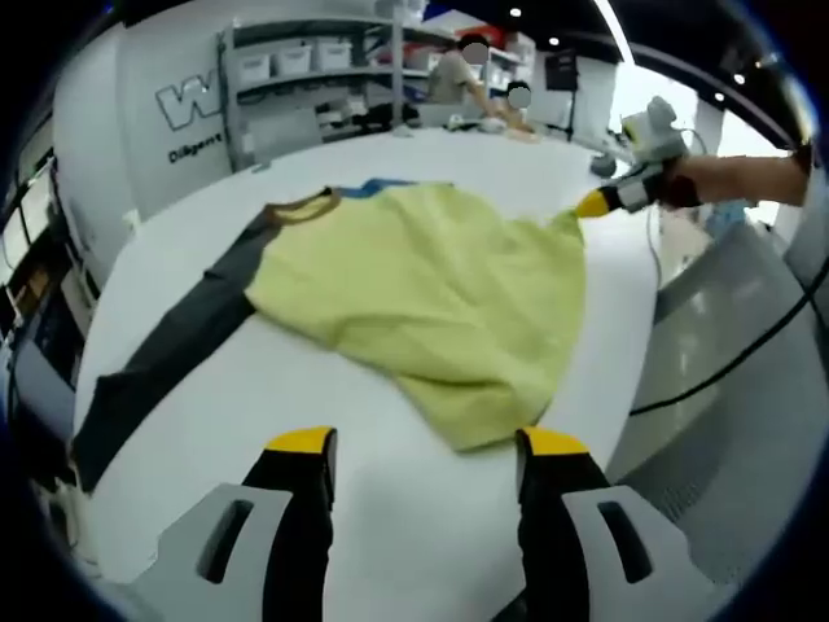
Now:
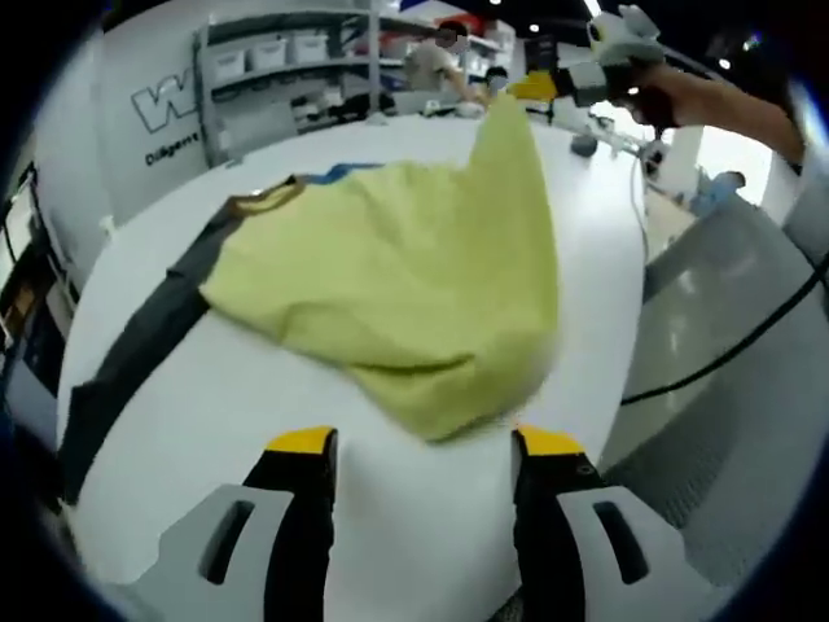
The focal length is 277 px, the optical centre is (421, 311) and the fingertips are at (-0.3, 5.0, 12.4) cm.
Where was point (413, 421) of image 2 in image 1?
[452, 430]
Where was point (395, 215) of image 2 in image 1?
[432, 235]
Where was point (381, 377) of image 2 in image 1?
[426, 389]
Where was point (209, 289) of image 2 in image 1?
[254, 294]
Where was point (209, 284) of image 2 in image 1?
[253, 289]
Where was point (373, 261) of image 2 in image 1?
[413, 278]
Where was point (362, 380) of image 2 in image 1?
[409, 391]
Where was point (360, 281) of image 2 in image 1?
[406, 296]
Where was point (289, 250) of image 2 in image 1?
[333, 261]
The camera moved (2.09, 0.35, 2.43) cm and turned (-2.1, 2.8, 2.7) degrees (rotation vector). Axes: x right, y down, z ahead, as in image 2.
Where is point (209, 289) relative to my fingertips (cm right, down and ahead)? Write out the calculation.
Match in image 1: (254, 294)
Lens distortion: too large to triangulate
Estimated depth ≈ 20.5 cm
Right of the camera ≈ -20.1 cm
Down from the camera ≈ -2.1 cm
Offset = (right, down, depth) - fingertips = (-20.1, -2.1, 20.5) - (-0.3, 5.0, 12.4) = (-19.8, -7.1, 8.1) cm
If I closed now, would that point be between the fingertips? no
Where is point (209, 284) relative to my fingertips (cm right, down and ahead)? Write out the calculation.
Match in image 1: (253, 289)
Lens distortion: too large to triangulate
Estimated depth ≈ 21.2 cm
Right of the camera ≈ -20.8 cm
Down from the camera ≈ -2.7 cm
Offset = (right, down, depth) - fingertips = (-20.8, -2.7, 21.2) - (-0.3, 5.0, 12.4) = (-20.5, -7.7, 8.8) cm
If I closed now, would that point be between the fingertips? no
